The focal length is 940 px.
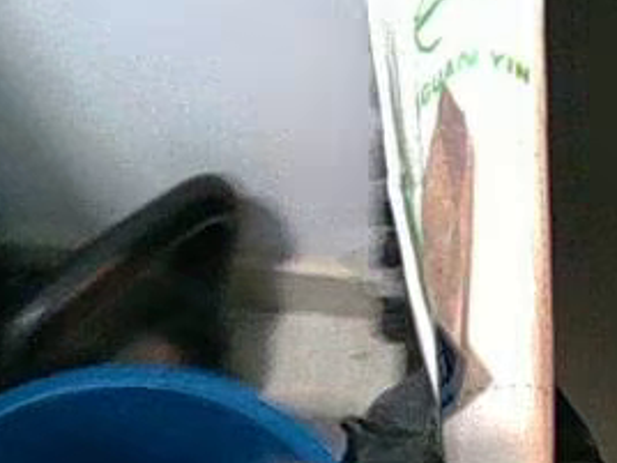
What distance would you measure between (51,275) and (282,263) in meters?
0.27

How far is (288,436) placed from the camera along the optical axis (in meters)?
0.55

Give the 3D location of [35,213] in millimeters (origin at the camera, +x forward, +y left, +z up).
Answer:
(906, 257, 16)

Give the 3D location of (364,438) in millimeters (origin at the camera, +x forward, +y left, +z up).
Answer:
(71, -4, -16)

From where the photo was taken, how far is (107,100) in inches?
29.87

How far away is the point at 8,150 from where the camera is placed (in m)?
0.85

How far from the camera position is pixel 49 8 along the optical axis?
26.77 inches

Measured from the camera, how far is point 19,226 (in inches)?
34.80

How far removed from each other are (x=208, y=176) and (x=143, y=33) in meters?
0.12

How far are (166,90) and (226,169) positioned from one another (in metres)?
0.09

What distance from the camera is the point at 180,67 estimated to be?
70.1cm

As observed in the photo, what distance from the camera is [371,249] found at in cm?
84.2

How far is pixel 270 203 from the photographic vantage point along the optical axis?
818 millimetres

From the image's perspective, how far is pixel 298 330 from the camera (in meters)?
0.90

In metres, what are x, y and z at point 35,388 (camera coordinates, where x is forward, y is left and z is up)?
(0.576, 0.166, -0.097)
